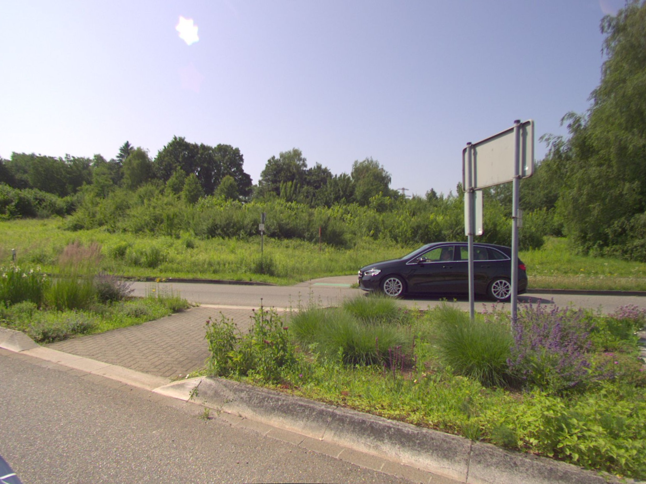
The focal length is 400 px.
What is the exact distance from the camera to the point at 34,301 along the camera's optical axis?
7.69 meters

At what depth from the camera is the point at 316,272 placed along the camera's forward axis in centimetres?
1925

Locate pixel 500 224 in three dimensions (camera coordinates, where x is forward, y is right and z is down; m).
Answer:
(28.85, 12.18, -1.17)

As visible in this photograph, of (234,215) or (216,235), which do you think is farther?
(234,215)

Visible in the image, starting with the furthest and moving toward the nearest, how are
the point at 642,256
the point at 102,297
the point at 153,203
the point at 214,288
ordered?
1. the point at 153,203
2. the point at 642,256
3. the point at 214,288
4. the point at 102,297

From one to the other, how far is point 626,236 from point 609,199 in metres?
2.48

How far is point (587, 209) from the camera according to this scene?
29970 mm

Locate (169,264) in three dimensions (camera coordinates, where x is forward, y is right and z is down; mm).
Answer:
(16785, -6564, 945)

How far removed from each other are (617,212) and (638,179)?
217 cm

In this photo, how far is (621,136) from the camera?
26239mm

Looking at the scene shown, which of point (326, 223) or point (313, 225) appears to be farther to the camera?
point (313, 225)

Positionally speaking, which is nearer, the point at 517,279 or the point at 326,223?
the point at 517,279

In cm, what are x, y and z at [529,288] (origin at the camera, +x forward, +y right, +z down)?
(1056, 516, 113)

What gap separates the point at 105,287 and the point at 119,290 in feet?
0.94

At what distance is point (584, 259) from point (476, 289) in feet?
69.9

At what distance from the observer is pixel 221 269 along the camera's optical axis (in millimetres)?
16436

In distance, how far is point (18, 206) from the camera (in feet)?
143

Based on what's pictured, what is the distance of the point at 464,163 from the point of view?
7.35 metres

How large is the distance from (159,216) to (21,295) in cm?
2432

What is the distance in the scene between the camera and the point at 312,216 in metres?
28.3

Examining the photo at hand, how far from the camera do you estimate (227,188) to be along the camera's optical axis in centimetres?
7740

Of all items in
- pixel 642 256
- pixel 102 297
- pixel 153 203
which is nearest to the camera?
pixel 102 297

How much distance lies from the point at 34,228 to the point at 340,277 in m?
33.6
